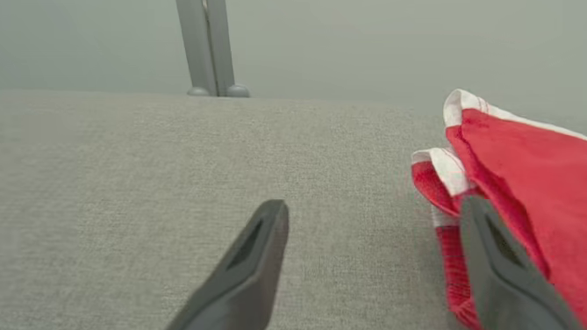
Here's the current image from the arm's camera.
Q1. The spot at (546,50) or the spot at (309,156): which one is farther away from the camera?
A1. The spot at (546,50) is more distant.

Q2. What's the depth of the spot at (441,82) in this frame? Use millimeters.
A2. Close to 730 mm.

Q3. Between the spot at (132,131) and the spot at (133,183), which is nearer the lens?
A3. Going with the spot at (133,183).

Q4. At what distance from the camera does the spot at (488,305) appear? Use millimeters.
A4. Estimated at 80 mm.

Q5. What's the spatial distance between the spot at (151,253) and the spot at (133,183)? Use millimeters.
A5. That's roughly 71 mm.

